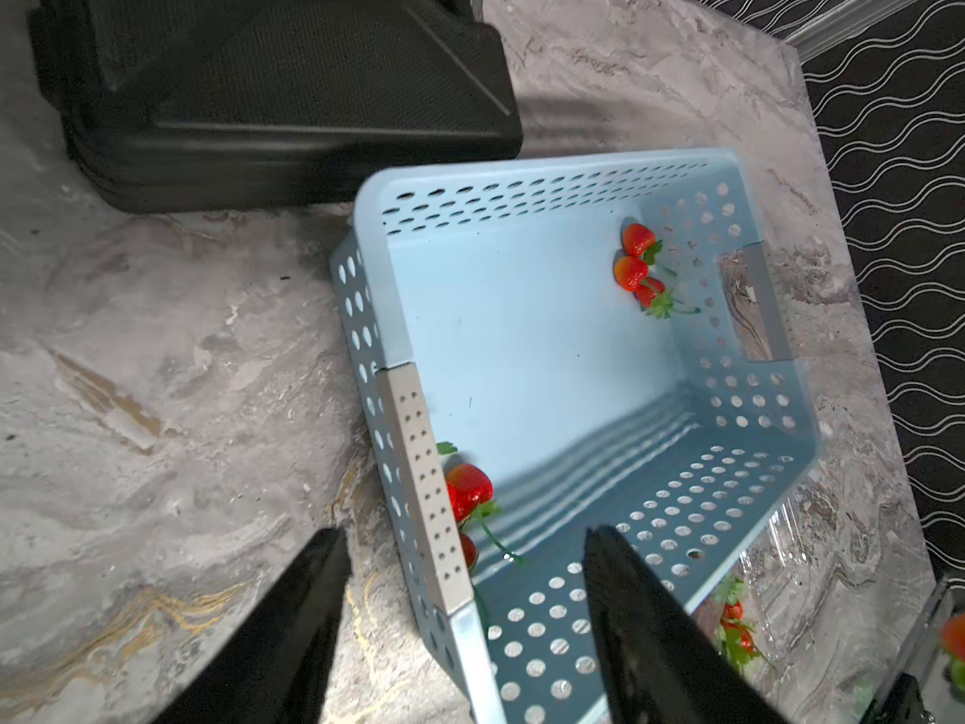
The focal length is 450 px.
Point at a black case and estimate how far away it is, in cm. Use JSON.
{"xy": [255, 61], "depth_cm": 16.3}
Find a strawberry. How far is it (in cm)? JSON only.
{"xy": [630, 270], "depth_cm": 35.0}
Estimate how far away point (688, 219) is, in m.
0.353
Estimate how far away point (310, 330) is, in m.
0.221
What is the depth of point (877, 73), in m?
0.646
